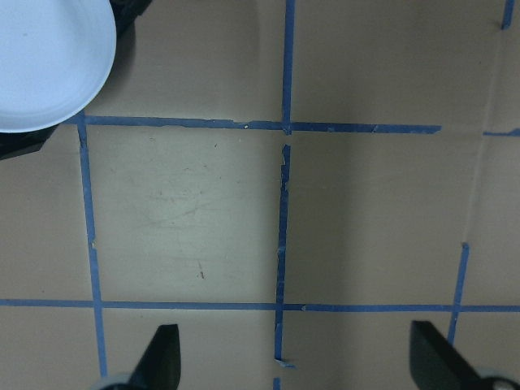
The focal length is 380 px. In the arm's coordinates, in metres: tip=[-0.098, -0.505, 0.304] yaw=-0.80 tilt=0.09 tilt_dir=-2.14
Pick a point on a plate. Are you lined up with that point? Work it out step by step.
Plate: pixel (57, 42)
Where the gripper would land: (268, 193)
Error right in the picture ~ -0.225 m
Error up in the picture ~ 0.176 m
Picture right, in the arm's axes = (cos(yaw), sin(yaw)) = (cos(-0.80), sin(-0.80)) = (0.697, -0.717)
Picture up, in the arm's axes = (-sin(yaw), cos(yaw)) = (0.717, 0.697)
Move = error right * picture right + error up * picture up = -0.225 * (0.697, -0.717) + 0.176 * (0.717, 0.697) = (-0.031, 0.284) m
Target = tip + move = (-0.098, -0.505) + (-0.031, 0.284) = (-0.129, -0.221) m
Length of the move = sqrt((-0.031)**2 + 0.284**2) = 0.286 m
Lined up (within 0.02 m)? 0.286 >= 0.02, so no
